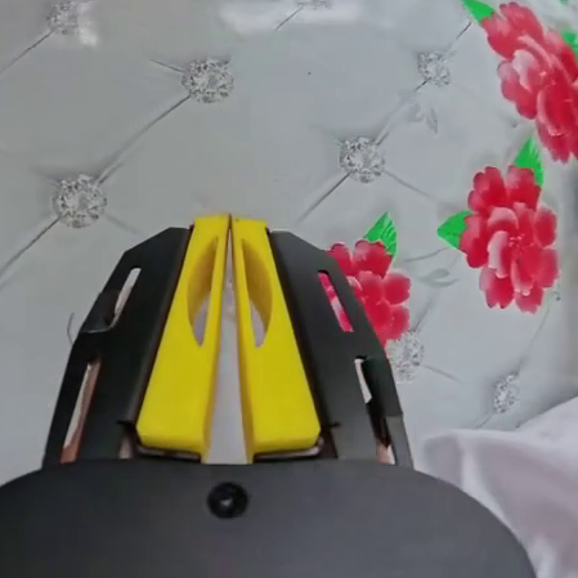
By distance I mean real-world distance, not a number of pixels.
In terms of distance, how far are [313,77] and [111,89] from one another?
0.15 meters

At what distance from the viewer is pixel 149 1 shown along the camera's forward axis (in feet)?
0.66

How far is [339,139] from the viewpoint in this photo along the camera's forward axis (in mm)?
247

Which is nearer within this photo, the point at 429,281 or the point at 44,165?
the point at 44,165

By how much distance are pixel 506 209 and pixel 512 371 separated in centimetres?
14.5

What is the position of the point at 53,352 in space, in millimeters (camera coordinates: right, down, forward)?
(-146, 46, 197)

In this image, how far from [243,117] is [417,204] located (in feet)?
0.48

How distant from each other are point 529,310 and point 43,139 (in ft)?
1.39

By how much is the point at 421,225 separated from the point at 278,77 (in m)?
0.15

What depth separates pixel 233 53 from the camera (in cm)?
22.3

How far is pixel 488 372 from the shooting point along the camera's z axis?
28.9 cm

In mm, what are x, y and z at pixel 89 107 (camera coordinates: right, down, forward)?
(-133, -119, 196)

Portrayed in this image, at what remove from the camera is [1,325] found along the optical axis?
0.611ft

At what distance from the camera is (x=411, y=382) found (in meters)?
0.27

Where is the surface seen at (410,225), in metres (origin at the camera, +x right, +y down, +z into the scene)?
(0.092, -0.045, 0.264)

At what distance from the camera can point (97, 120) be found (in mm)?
198

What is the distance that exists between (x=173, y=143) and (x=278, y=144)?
0.238ft

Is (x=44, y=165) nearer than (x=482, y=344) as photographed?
Yes

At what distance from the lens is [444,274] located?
10.79 inches

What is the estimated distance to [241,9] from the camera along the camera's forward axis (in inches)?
8.77

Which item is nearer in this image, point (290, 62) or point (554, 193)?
point (290, 62)
